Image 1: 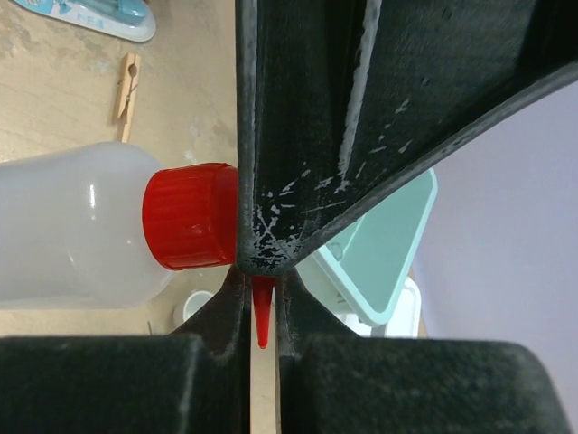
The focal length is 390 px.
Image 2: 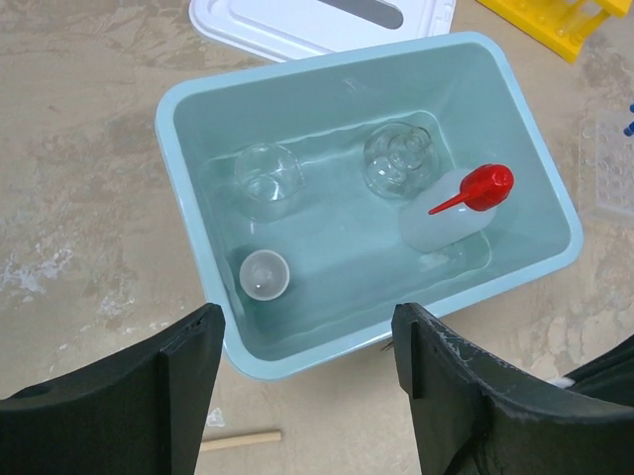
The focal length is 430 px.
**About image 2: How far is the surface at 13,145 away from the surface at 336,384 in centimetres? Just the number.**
38.2

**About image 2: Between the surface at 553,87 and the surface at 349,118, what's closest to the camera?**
surface at 349,118

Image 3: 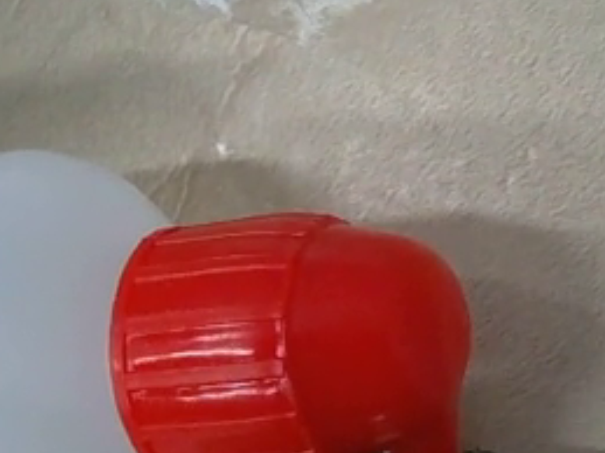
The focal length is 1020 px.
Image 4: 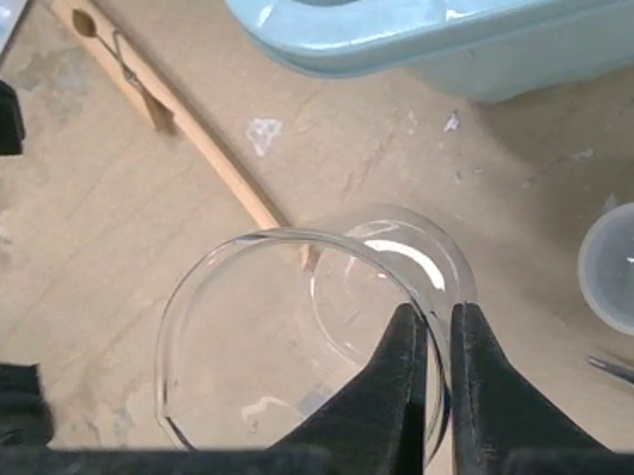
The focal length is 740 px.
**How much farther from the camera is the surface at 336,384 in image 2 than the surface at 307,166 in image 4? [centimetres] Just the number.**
8.7

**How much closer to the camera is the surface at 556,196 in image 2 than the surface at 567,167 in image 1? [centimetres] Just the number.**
27.3

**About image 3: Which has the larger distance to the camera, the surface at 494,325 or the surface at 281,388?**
surface at 494,325

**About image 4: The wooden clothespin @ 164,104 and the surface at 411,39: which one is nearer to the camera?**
surface at 411,39

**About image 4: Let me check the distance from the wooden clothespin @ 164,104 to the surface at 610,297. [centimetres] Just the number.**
21.1

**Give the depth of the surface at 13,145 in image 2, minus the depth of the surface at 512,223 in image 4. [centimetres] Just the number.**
12.8

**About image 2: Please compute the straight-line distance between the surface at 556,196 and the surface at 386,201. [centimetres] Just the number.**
17.3

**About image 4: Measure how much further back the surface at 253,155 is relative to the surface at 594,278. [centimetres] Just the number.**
9.7

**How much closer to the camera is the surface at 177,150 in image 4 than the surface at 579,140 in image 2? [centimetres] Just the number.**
18.2

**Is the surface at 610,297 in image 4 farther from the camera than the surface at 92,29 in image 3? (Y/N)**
Y

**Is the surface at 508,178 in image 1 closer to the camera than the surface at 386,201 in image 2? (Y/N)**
N

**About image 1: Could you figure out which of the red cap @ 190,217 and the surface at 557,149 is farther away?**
surface at 557,149

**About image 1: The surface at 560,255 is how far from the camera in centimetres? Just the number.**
60.9

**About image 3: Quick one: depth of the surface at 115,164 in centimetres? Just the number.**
17.3

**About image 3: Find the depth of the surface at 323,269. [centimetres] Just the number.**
11.5

